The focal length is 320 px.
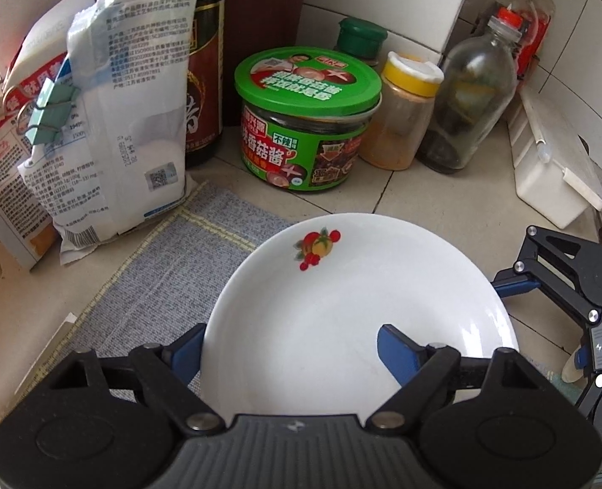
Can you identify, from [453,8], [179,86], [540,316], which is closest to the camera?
[179,86]

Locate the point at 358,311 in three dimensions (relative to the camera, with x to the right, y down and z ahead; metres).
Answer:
(0.031, 0.036, 0.166)

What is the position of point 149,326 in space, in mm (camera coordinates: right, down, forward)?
(-85, 46, 158)

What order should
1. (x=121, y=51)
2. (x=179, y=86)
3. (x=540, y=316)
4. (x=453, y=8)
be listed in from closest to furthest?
(x=121, y=51)
(x=179, y=86)
(x=453, y=8)
(x=540, y=316)

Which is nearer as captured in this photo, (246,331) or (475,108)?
(246,331)

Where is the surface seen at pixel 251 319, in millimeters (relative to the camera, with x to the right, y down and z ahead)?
(-23, 35, 141)

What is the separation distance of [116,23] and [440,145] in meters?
0.27

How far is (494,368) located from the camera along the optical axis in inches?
2.88

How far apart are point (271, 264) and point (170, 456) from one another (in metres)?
0.11

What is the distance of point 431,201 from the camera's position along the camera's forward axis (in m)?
0.25

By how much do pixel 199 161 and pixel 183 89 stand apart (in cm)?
7.9

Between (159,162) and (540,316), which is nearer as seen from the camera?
(159,162)

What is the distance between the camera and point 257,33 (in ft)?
0.66

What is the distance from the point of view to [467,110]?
0.732ft

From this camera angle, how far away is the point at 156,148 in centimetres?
16.1

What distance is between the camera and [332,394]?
14.0 centimetres

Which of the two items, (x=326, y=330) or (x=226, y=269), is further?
(x=226, y=269)

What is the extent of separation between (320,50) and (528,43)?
253 millimetres

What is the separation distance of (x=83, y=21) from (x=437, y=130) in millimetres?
275

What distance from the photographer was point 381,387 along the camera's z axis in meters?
0.15

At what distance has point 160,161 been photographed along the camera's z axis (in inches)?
6.59

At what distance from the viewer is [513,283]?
0.16 m

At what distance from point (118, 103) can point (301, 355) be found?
0.524 ft
